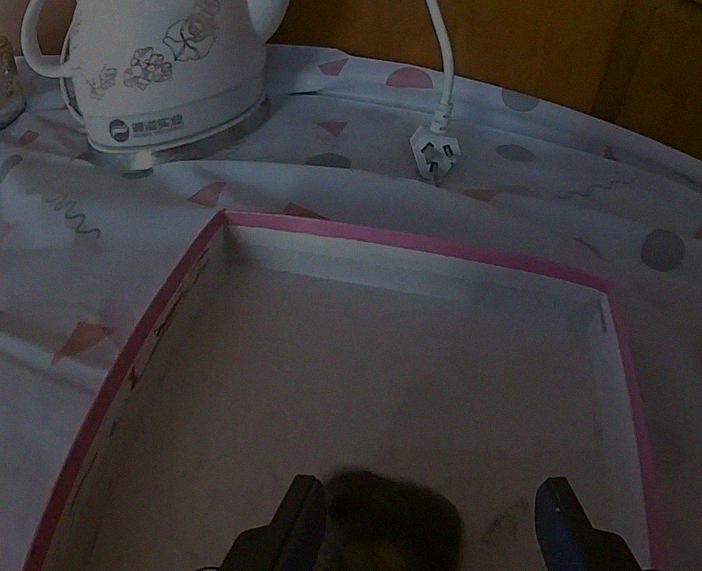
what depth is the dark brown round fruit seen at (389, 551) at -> 4.5 inches
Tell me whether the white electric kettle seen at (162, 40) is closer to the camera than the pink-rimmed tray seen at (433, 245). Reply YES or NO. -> NO
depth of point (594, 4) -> 12.5 inches
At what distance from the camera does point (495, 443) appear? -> 6.7 inches
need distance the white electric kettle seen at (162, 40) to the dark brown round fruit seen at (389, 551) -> 11.8 inches
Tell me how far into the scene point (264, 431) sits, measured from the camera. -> 6.8 inches
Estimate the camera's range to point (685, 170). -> 13.6 inches
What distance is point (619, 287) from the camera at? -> 9.5 inches
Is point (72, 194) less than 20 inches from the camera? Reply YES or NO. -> YES
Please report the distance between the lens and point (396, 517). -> 4.7 inches
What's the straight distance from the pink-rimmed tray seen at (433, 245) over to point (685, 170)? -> 11.6 inches
